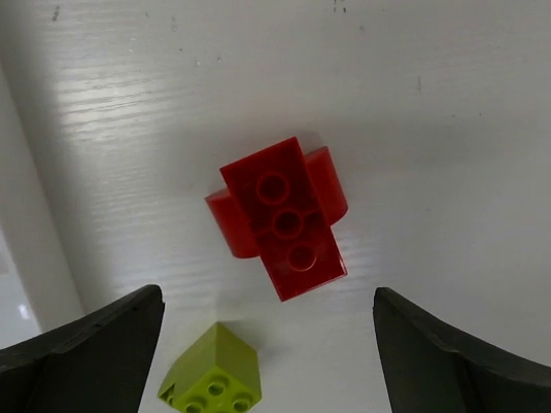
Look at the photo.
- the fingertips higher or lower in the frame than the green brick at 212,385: higher
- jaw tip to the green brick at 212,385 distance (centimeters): 7.0
